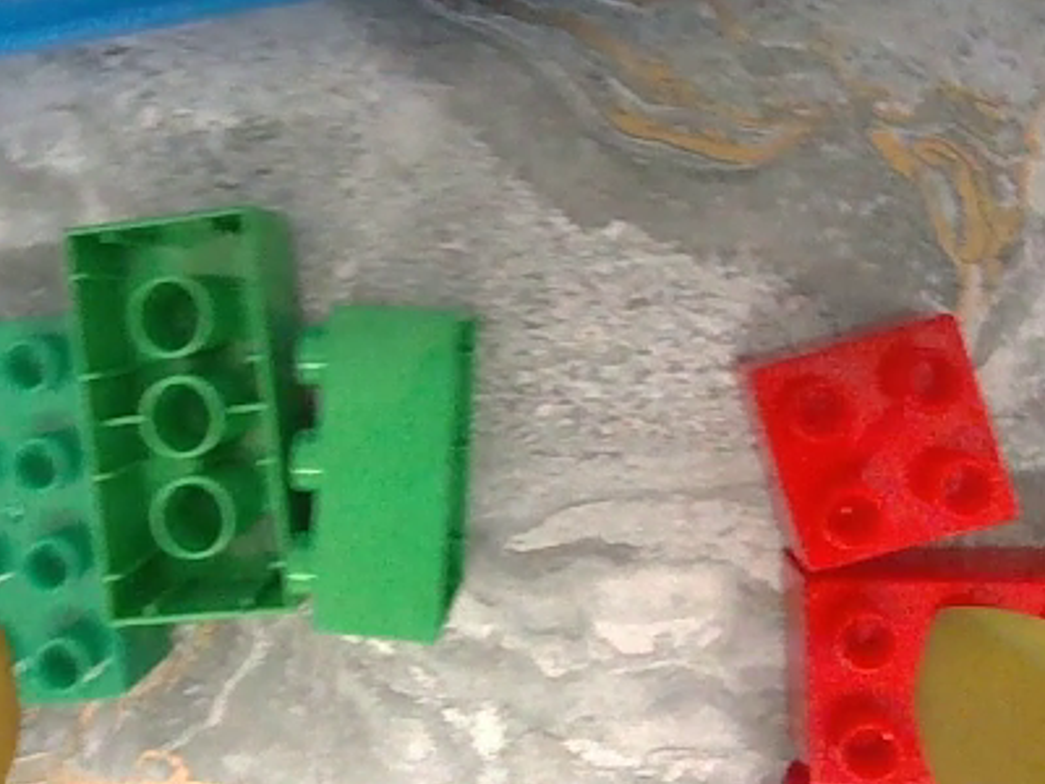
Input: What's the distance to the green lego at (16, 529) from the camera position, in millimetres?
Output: 167
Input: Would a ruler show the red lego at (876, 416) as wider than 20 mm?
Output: yes
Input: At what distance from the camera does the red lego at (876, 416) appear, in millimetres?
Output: 150
